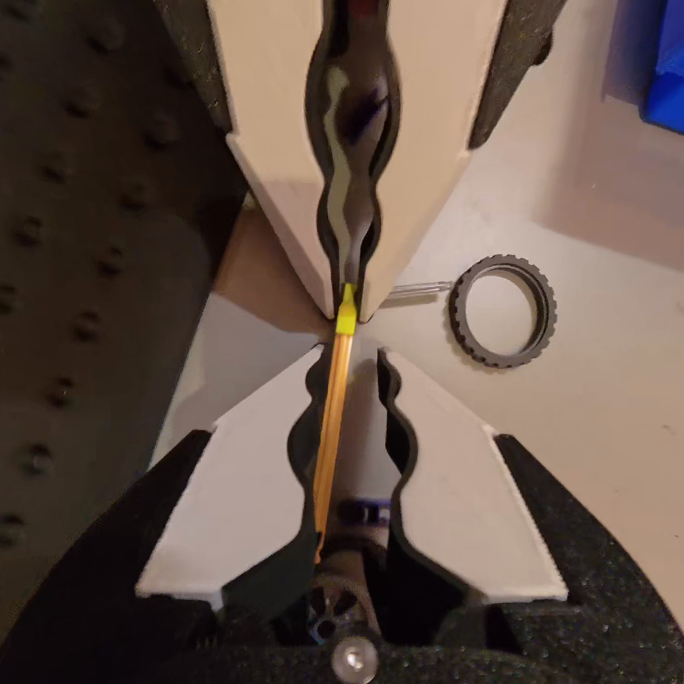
The point at x=440, y=95 lies at roughly 104 mm from the camera.
For the point at x=668, y=624 versus the point at x=173, y=223, closer to the camera is the point at x=668, y=624.
The point at x=668, y=624 lies at a distance from the point at x=122, y=527 of about 87 mm.
The depth of the point at x=433, y=433 is 93 mm.
